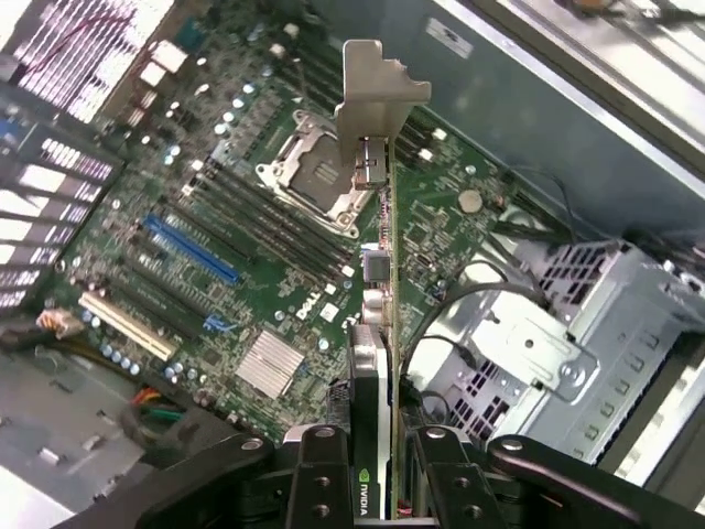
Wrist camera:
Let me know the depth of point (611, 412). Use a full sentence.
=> As far as I can tell, point (611, 412) is 29.7 centimetres from the camera.
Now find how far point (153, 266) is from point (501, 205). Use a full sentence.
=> The real-world distance between point (501, 205) and point (153, 266) is approximately 29.7 centimetres.
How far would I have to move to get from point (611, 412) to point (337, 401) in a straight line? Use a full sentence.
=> The distance of point (611, 412) from point (337, 401) is about 24.9 centimetres.
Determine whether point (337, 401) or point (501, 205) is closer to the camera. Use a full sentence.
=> Between point (337, 401) and point (501, 205), the one more in the foreground is point (337, 401).
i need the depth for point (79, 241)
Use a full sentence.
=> The image puts point (79, 241) at a depth of 36.2 centimetres.
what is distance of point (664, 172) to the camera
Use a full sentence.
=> Along the camera's viewing axis, point (664, 172) is 23.1 centimetres out.
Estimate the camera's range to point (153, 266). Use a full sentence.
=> In this image, the depth of point (153, 266) is roughly 36.3 centimetres.
